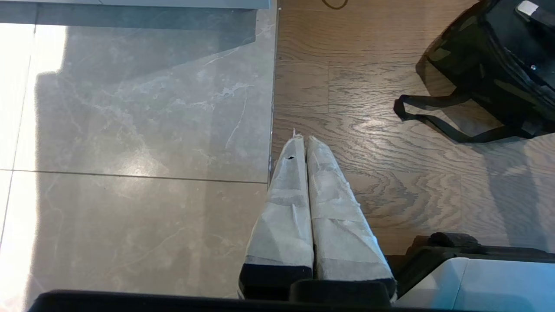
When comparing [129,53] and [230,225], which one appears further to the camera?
[129,53]

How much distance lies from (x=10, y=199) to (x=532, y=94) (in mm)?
1117

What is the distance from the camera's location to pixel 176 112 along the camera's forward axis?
2.150 ft

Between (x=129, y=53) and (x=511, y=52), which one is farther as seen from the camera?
(x=129, y=53)

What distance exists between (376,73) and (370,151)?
18.8cm

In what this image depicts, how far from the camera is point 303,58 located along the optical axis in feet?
2.20

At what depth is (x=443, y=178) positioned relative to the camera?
2.078ft

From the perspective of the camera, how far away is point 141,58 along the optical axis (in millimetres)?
675

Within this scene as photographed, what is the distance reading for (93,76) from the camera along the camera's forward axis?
67.0cm

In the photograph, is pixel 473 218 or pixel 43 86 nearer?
pixel 473 218

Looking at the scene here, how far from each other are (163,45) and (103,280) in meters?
0.56

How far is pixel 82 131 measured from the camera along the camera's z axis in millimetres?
654

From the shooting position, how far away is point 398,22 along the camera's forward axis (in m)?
0.68

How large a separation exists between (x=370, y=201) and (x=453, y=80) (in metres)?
0.34

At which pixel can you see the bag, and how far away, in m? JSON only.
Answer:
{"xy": [490, 73], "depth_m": 0.528}

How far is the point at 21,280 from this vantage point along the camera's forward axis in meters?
0.63

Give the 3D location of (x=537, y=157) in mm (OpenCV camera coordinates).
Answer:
(585, -5, 636)

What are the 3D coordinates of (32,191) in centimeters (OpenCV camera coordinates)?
(-58.3, 7.3, 64.9)
